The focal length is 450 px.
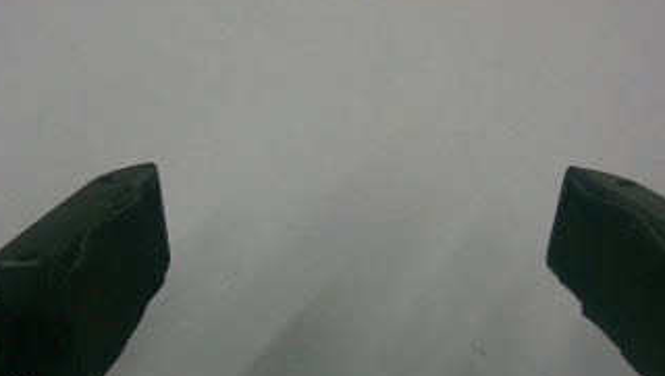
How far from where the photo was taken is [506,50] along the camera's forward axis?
19.9 centimetres

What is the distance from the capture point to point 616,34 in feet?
0.666

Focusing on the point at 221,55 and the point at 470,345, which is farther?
the point at 221,55

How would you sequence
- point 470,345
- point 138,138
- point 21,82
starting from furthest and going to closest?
1. point 21,82
2. point 138,138
3. point 470,345

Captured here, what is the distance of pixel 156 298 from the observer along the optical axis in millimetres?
133

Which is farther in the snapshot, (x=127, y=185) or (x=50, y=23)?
(x=50, y=23)

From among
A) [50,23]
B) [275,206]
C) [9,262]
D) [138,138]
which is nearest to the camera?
[9,262]

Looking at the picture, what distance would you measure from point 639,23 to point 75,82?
0.829 feet

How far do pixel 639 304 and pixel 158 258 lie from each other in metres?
0.088

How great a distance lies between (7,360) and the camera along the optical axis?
0.204 ft

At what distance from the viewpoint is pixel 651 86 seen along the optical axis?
0.596 ft

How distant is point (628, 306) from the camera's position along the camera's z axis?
0.245 feet

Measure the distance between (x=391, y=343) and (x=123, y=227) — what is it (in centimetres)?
7.8

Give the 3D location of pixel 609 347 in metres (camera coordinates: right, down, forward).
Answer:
(0.075, 0.044, 0.121)

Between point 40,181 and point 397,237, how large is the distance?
5.10 inches

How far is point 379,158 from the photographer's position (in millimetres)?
163

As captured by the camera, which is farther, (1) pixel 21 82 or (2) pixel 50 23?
(2) pixel 50 23

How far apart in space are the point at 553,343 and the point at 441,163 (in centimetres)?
6.9

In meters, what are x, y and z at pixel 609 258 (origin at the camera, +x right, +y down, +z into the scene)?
(0.048, 0.012, 0.078)

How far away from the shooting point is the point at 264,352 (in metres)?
0.123

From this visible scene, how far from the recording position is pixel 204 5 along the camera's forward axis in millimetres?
230

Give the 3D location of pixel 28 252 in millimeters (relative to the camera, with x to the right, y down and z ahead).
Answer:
(-43, 9, 63)

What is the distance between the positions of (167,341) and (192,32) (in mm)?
150
